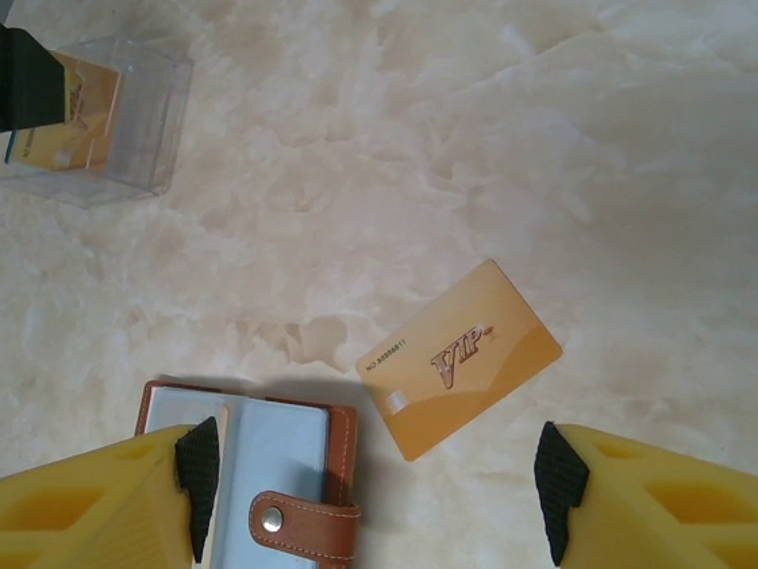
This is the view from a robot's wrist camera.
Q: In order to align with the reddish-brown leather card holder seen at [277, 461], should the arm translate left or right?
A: left
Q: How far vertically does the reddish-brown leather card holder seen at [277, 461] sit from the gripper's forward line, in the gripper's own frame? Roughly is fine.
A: 13 centimeters down
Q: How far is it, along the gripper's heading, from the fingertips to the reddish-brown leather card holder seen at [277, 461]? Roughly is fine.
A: 11 centimeters
